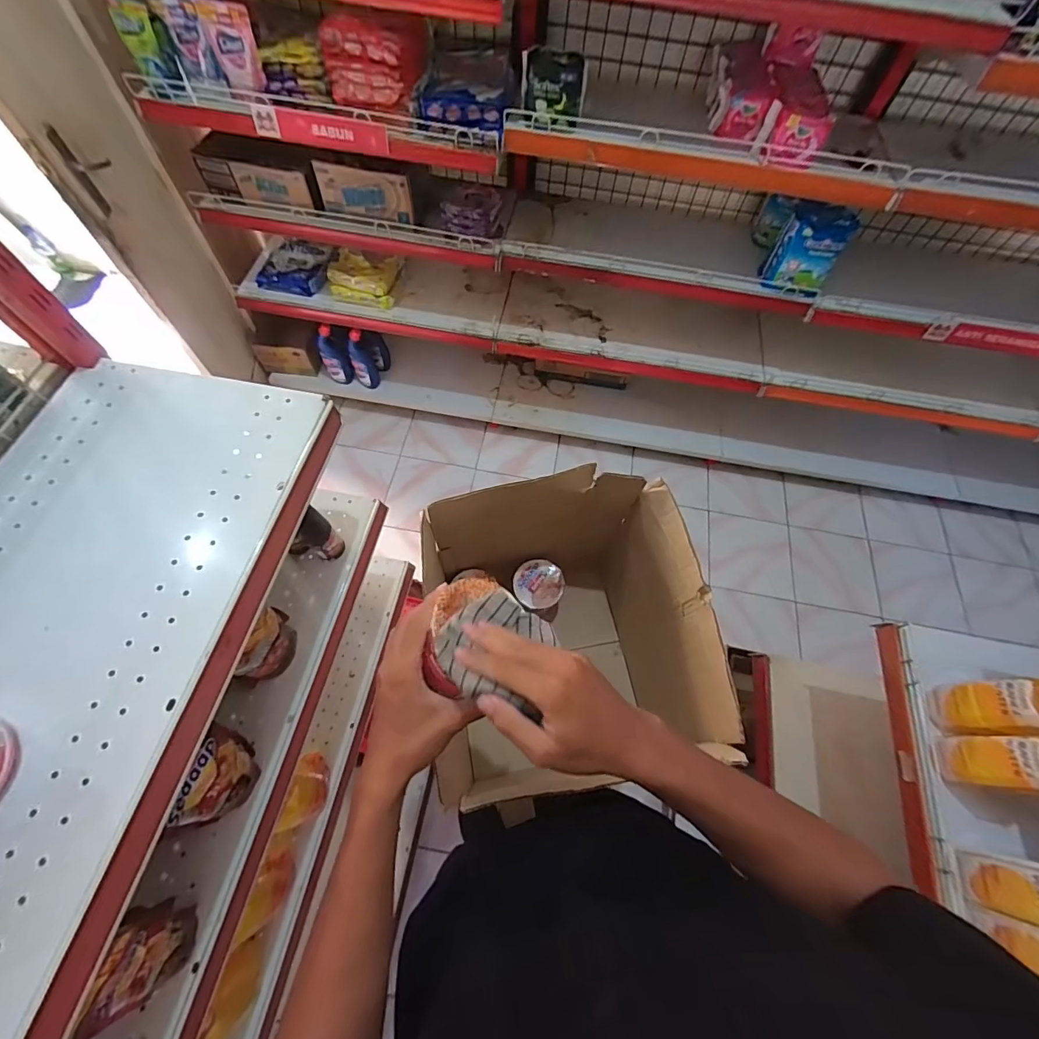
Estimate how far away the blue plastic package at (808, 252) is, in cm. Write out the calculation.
Edge pixels: (832, 210), (782, 291)
Real span ≈ 23.9 cm
Span in pixels = √((832 - 782)² + (291 - 210)²) = 95 px
Focal length ≈ 460 px
Depth = focal length × real span / span in pixels = 460 × 23.9 / 95 = 115.7 cm
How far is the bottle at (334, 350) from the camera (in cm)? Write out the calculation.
Edge pixels: (326, 324), (341, 384)
Real span ≈ 22.3 cm
Span in pixels = √((341 - 326)² + (384 - 324)²) = 62 px
Depth = focal length × real span / span in pixels = 460 × 22.3 / 62 = 165.5 cm
